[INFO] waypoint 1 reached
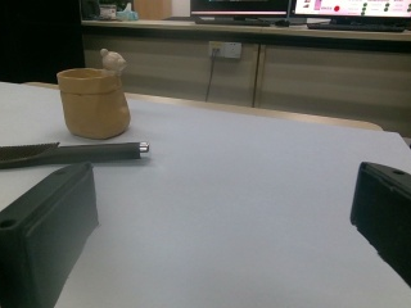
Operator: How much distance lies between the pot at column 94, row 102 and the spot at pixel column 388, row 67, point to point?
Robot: The distance from the pot at column 94, row 102 to the spot at pixel column 388, row 67 is 55.8 inches.
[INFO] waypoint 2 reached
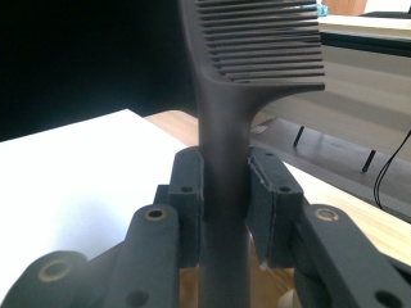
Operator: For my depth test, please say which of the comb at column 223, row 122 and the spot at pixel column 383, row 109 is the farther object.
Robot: Of the comb at column 223, row 122 and the spot at pixel column 383, row 109, the one with the larger depth is the spot at pixel column 383, row 109.
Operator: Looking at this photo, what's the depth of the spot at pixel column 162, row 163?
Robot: Seen from the camera, the spot at pixel column 162, row 163 lies at a depth of 13.2 inches.
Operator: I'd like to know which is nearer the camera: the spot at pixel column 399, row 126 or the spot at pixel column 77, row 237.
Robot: Comparing how far the spot at pixel column 399, row 126 and the spot at pixel column 77, row 237 are from the camera, the nearer is the spot at pixel column 77, row 237.
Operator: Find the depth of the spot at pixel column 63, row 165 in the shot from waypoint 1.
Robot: The range from the camera to the spot at pixel column 63, row 165 in the shot from waypoint 1 is 11.7 inches.
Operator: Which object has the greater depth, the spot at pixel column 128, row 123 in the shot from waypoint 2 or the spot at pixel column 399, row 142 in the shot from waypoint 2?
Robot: Looking at the spot at pixel column 128, row 123 in the shot from waypoint 2 and the spot at pixel column 399, row 142 in the shot from waypoint 2, the one further back is the spot at pixel column 399, row 142 in the shot from waypoint 2.
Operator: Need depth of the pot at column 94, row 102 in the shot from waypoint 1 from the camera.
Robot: The pot at column 94, row 102 in the shot from waypoint 1 lies at roughly 13.0 inches from the camera.
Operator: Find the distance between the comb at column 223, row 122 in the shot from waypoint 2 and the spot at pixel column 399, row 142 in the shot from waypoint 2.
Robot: Straight-line distance, the comb at column 223, row 122 in the shot from waypoint 2 to the spot at pixel column 399, row 142 in the shot from waypoint 2: 52.8 inches.
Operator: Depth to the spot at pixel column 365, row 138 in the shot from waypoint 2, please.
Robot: Seen from the camera, the spot at pixel column 365, row 138 in the shot from waypoint 2 lies at a depth of 49.8 inches.
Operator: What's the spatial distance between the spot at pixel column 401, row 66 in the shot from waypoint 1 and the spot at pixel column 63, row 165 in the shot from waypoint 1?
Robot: Measured point to point, the spot at pixel column 401, row 66 in the shot from waypoint 1 and the spot at pixel column 63, row 165 in the shot from waypoint 1 are 58.7 inches apart.
